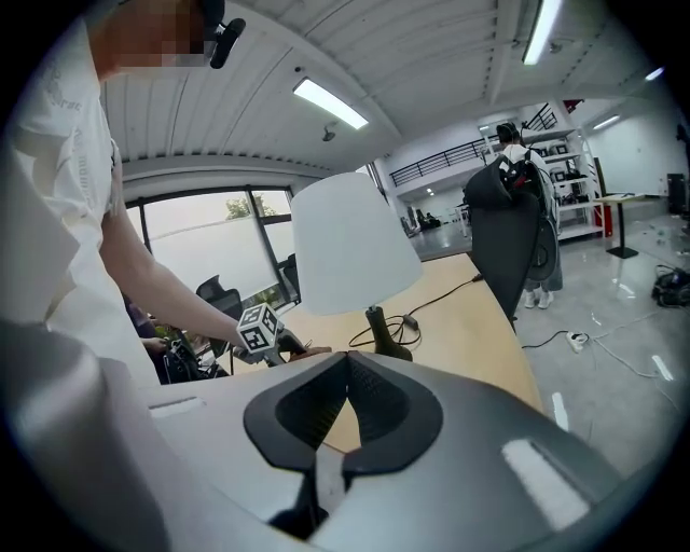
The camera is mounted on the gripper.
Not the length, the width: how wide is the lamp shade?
15.1cm
